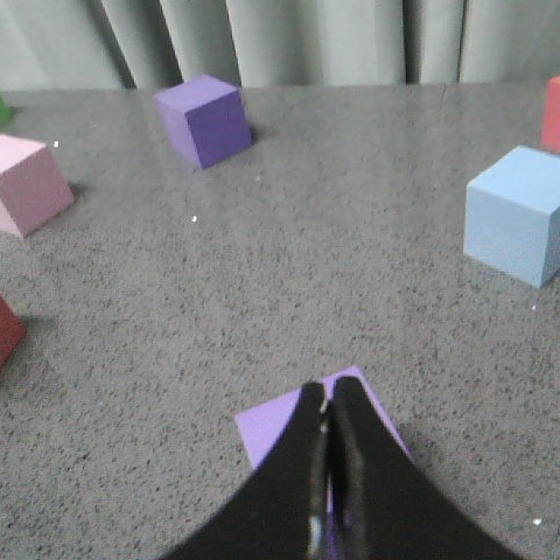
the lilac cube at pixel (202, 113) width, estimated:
7.9 centimeters
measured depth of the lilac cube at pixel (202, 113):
51.8 centimeters
